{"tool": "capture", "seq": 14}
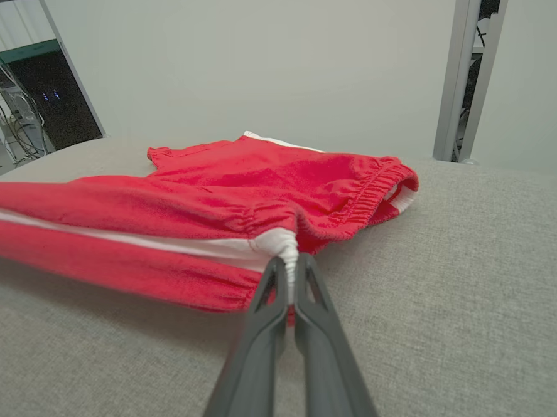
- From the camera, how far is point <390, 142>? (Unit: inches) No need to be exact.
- 25in, roughly.
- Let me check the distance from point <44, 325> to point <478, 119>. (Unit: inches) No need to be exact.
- Around 26in, point to point.
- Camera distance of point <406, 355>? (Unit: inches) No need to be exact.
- About 6in from the camera.
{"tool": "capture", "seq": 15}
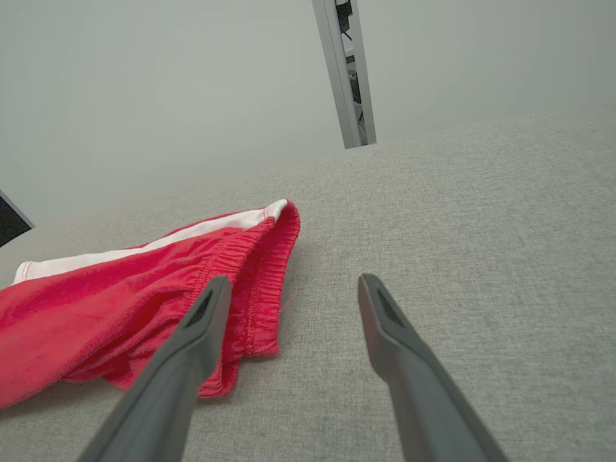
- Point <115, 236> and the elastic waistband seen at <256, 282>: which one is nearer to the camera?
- The closer one is the elastic waistband seen at <256, 282>.
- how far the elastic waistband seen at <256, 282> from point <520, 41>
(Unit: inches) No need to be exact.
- 24in
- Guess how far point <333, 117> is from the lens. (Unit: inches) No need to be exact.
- 26in or so.
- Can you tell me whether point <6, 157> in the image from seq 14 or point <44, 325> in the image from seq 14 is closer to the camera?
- Closer: point <44, 325> in the image from seq 14
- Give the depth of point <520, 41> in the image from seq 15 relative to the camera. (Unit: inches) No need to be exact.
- It's 21in away.
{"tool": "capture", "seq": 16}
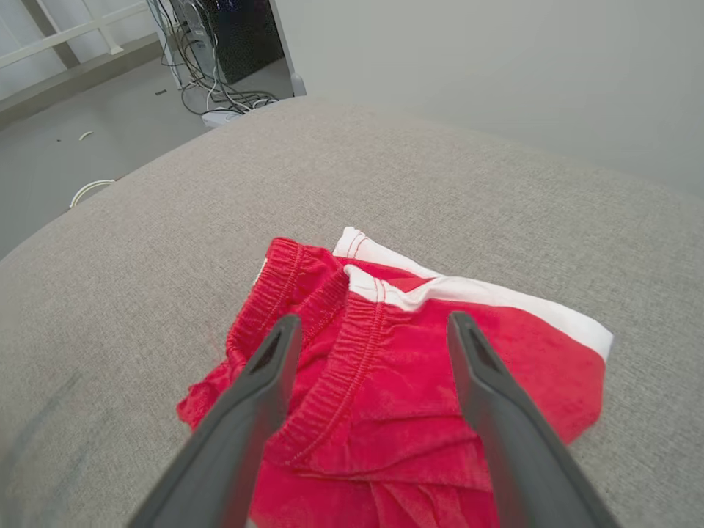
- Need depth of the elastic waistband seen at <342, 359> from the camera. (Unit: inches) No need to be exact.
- Somewhere near 6in.
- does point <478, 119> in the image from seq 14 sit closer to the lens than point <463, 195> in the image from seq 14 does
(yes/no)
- No.
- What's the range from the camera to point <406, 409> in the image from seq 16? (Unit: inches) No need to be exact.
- Roughly 5in.
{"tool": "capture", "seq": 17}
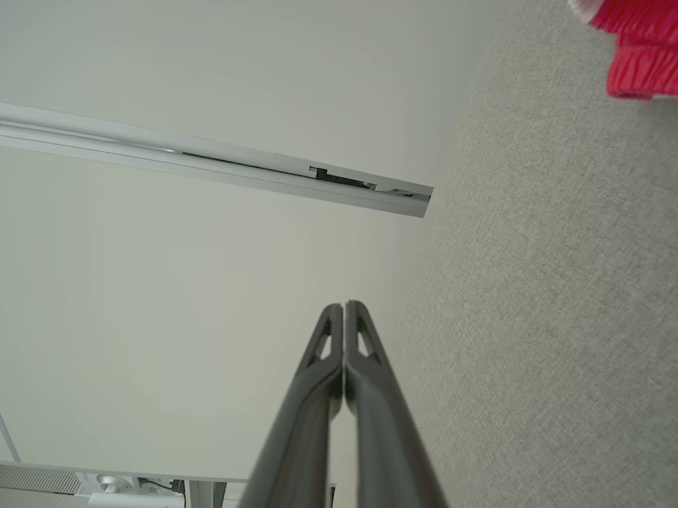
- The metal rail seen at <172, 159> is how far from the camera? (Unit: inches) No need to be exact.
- Depth: 27in.
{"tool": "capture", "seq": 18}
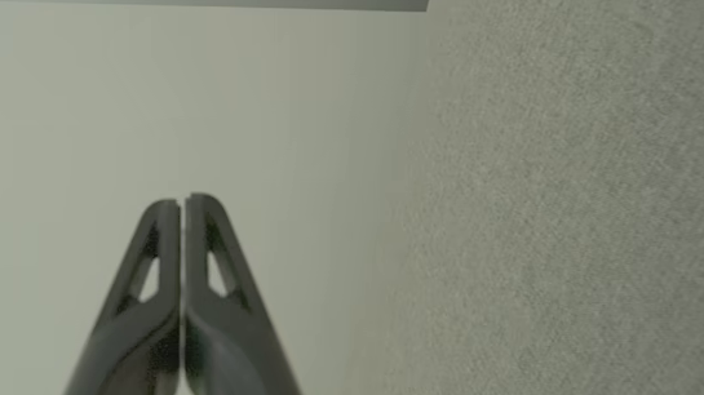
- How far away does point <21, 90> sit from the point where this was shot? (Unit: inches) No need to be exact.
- Around 27in.
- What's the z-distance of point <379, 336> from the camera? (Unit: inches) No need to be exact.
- Approximately 18in.
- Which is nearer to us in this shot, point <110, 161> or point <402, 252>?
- Point <402, 252> is closest.
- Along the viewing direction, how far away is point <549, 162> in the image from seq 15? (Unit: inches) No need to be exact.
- I'd say 10in.
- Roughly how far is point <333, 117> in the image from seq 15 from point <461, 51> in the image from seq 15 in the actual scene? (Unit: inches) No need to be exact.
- They're about 9in apart.
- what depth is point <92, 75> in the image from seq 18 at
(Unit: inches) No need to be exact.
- About 27in from the camera.
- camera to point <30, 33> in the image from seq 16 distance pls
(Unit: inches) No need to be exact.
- Point <30, 33> in the image from seq 16 sits about 66in away.
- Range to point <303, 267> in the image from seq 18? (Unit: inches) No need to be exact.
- I'd estimate 34in.
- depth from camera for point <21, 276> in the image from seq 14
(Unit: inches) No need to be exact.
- Depth: 9in.
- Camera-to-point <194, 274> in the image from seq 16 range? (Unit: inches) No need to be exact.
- Approximately 11in.
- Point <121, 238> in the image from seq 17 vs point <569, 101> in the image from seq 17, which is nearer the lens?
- The nearer one is point <569, 101> in the image from seq 17.
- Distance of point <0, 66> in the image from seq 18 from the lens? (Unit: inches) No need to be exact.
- Somewhere near 26in.
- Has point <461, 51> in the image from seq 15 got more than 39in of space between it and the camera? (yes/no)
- No.
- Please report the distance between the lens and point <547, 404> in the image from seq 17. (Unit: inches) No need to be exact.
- That's 6in.
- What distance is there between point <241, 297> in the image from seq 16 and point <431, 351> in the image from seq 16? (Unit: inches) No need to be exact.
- ~6in
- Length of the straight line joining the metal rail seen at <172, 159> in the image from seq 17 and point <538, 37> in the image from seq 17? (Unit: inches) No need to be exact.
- roughly 25in
